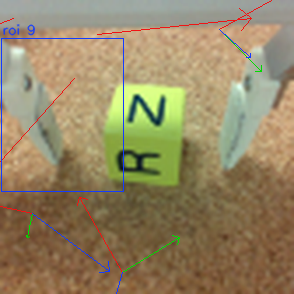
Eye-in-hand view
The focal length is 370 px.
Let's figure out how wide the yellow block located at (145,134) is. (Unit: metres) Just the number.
0.032

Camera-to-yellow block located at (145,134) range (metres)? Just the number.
0.157

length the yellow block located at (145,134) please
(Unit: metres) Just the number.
0.045

